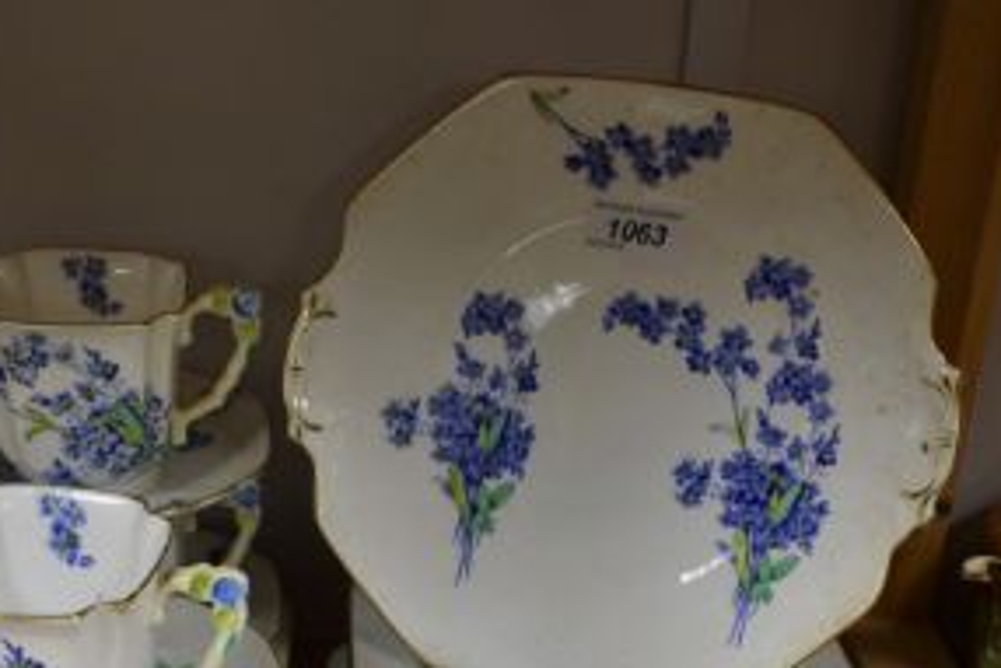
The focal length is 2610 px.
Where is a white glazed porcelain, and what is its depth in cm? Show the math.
Location: (624, 393)
Edges: (288, 379), (953, 407)
Size in the image = √((953 − 288)² + (407 − 379)²) = 666 px
Actual size ≈ 23.0 cm
Distance from the camera = focal length × actual size ÷ size in the image = 2610 × 23.0 ÷ 666 = 90.1 cm
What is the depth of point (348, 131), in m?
0.939
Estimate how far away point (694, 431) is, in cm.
91.5
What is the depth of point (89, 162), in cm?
94.2
